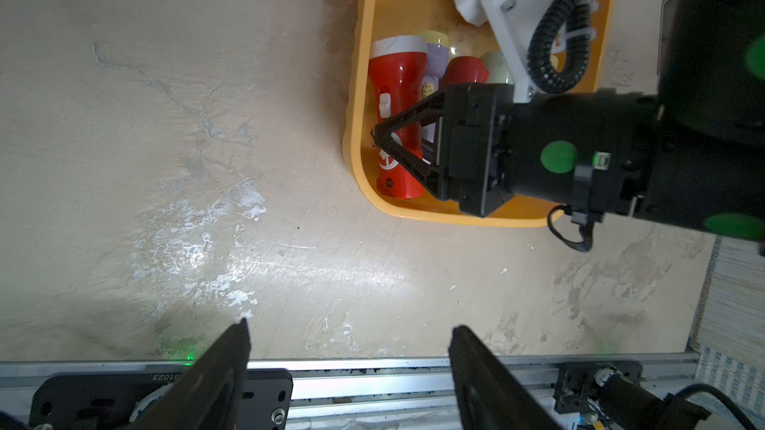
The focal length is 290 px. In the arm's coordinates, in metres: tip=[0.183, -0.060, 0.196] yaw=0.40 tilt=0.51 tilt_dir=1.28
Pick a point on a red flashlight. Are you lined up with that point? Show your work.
Red flashlight: at (398, 63)
Going straight down, the gripper lands at: (287, 224)
Offset right in the image ≈ 0.085 m
Offset up in the image ≈ 0.128 m
Image right, in the arm's axes = (cos(yaw), sin(yaw)) = (cos(0.40), sin(0.40)) = (0.921, 0.389)
Image up, in the arm's axes = (-sin(yaw), cos(yaw)) = (-0.389, 0.921)
Move = offset right × image right + offset up × image up = 0.085 × (0.921, 0.389) + 0.128 × (-0.389, 0.921) = (0.028, 0.151) m
New position = tip + move = (0.183, -0.060) + (0.028, 0.151) = (0.211, 0.091) m
Length of the move = √(0.028² + 0.151²) = 0.154 m
Lined up (within 0.02 m)? 0.154 ≥ 0.02, so no
